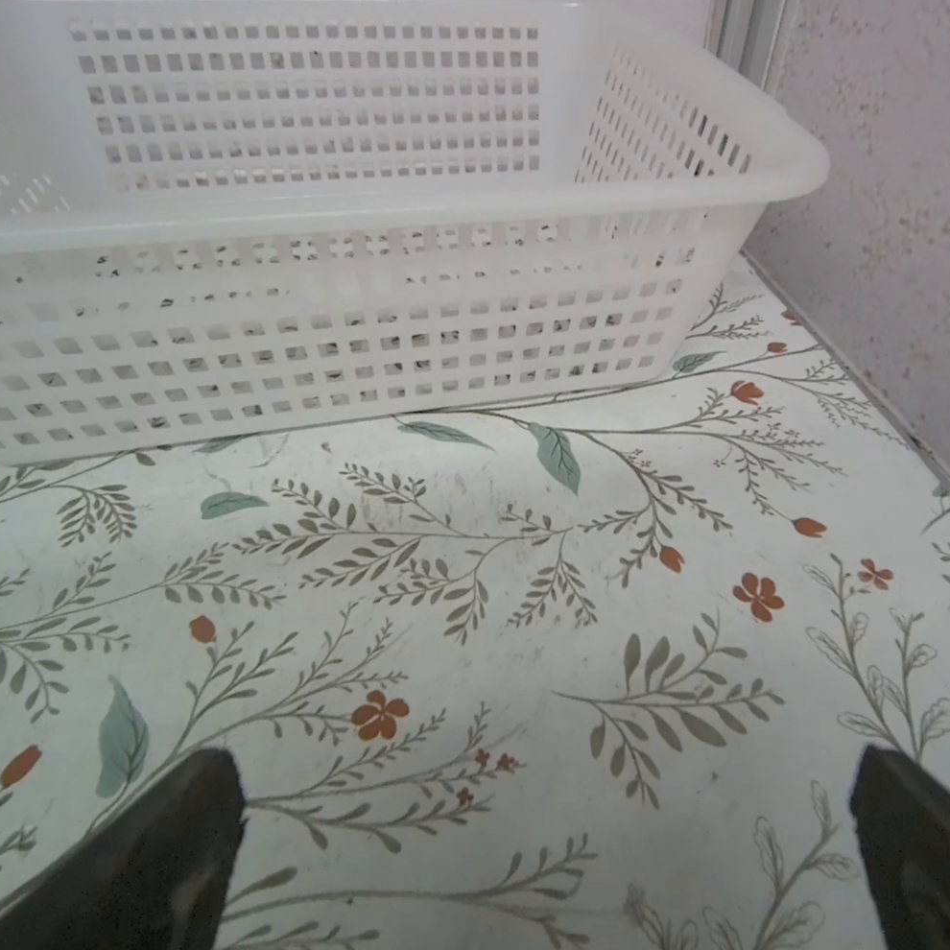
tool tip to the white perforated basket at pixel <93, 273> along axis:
11 centimetres
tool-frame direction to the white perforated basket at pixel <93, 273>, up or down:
up
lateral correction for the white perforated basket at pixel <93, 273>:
12 centimetres to the left
